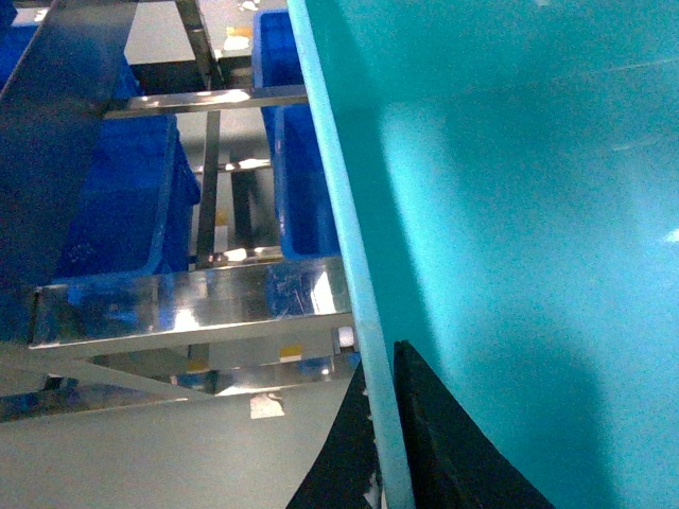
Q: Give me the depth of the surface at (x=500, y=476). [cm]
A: In this image, the depth of the surface at (x=500, y=476) is roughly 6.3 centimetres.
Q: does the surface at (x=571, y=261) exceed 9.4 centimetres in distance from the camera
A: yes
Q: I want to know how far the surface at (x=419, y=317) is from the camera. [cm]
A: The photo places the surface at (x=419, y=317) at a depth of 16.9 centimetres.
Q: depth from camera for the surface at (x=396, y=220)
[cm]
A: The camera sees the surface at (x=396, y=220) at a depth of 18.2 centimetres.
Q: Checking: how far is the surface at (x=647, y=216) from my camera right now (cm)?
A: The photo places the surface at (x=647, y=216) at a depth of 18.4 centimetres.
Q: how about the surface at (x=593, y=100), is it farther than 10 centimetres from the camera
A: yes
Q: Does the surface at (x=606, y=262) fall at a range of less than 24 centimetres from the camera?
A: yes
